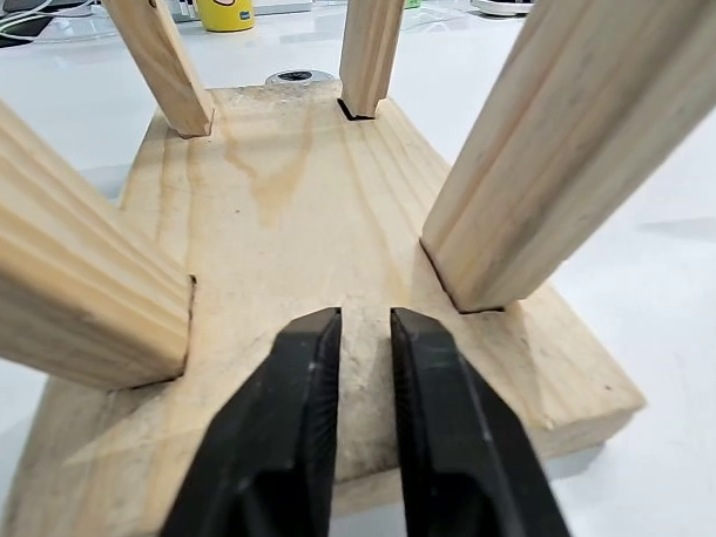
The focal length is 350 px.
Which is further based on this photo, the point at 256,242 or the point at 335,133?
the point at 335,133

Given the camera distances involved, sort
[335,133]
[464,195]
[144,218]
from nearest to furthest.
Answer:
[464,195], [144,218], [335,133]

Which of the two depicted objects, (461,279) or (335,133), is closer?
(461,279)

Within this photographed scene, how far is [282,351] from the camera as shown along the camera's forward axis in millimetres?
71

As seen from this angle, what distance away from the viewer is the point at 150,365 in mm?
84

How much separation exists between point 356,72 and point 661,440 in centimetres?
20.9

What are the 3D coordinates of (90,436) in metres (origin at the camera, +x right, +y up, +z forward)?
(-0.063, -0.040, 0.081)

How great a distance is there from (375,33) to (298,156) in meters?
0.075

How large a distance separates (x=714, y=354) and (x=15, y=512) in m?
0.201

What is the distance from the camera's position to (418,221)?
14.6 cm

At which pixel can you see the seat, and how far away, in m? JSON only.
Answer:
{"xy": [270, 187], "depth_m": 0.160}

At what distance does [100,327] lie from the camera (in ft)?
0.228

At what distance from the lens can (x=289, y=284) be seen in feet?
0.384

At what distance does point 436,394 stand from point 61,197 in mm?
78

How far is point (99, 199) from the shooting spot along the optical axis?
0.264 feet

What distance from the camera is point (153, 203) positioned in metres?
0.152

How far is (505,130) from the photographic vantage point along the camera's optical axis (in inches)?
3.54

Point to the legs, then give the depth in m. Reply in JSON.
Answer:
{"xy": [565, 140], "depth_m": 0.074}

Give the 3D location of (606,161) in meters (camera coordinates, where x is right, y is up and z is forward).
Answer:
(0.048, 0.021, 0.071)
